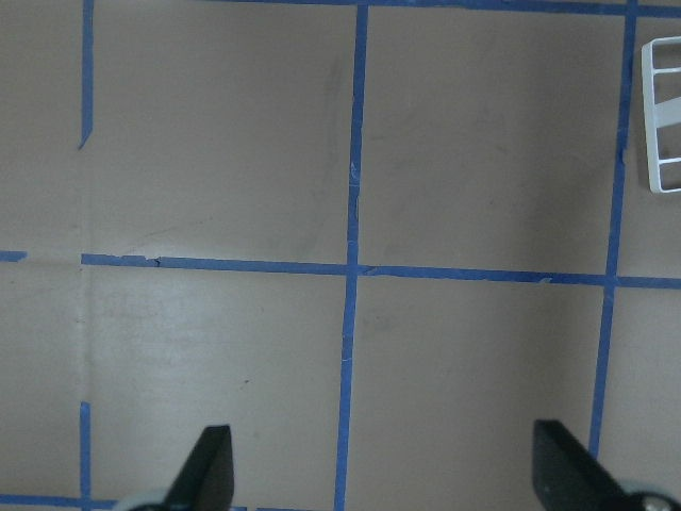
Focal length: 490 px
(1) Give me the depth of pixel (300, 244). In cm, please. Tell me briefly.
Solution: 45.3 cm or so.
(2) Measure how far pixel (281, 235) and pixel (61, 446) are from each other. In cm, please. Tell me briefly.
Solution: Looks like 29.4 cm.
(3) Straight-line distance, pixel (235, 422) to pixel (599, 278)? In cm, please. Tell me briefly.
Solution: Roughly 36.4 cm in a straight line.
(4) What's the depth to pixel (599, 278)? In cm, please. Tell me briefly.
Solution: Its depth is about 45.3 cm.
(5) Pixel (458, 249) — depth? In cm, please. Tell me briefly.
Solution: It's roughly 45.2 cm from the lens.
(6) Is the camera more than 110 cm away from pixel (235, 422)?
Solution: no
